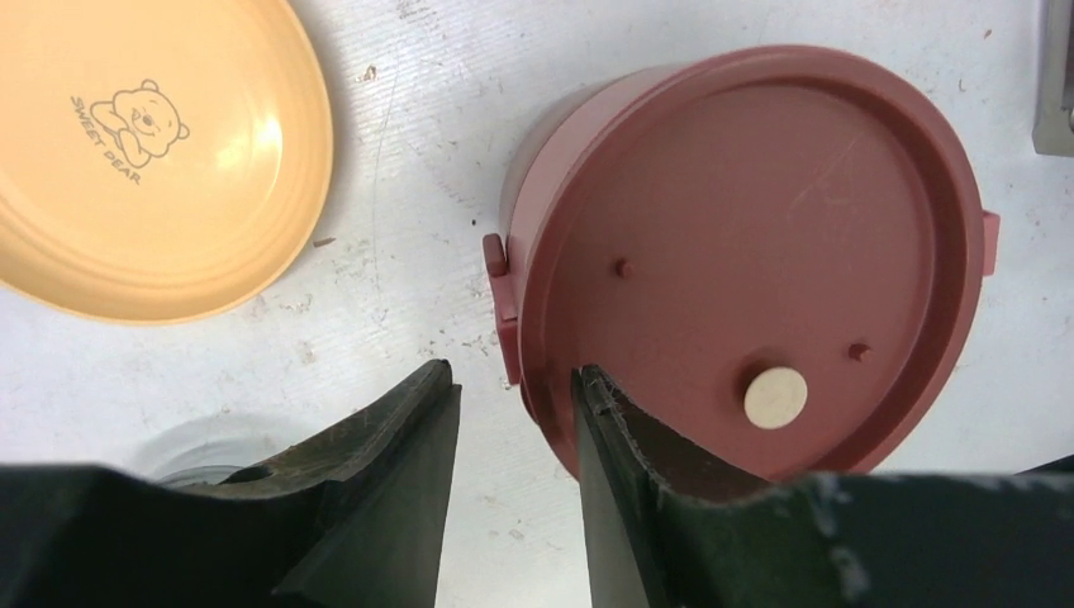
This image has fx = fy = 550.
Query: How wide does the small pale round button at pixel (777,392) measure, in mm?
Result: 20 mm.
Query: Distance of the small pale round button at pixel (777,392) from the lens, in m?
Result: 0.171 m.
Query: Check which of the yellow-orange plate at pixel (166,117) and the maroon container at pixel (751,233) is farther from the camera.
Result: The yellow-orange plate.
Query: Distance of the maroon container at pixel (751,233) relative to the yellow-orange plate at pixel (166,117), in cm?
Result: 28.0 cm.
